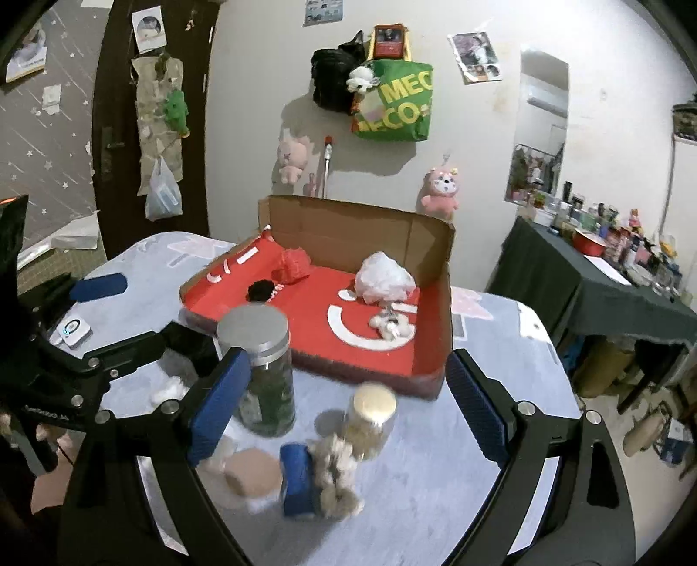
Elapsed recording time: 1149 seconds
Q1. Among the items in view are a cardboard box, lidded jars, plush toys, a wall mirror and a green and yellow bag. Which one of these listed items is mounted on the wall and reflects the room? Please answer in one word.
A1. Mirror

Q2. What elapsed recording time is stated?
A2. 1149 seconds

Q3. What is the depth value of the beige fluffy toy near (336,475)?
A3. 0.185 m.

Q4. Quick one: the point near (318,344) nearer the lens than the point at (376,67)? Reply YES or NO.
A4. YES.

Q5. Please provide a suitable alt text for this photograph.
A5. A gripper reaches over a cloth-covered table holding an open cardboard box, jars and assorted small items.

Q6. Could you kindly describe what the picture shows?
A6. The picture shows a room in which black gripper arms with blue pads extend over a table bearing an open box with a red interior, while bags and pink plush toys hang on the pale wall behind it.

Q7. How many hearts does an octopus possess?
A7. An octopus possesses three hearts.

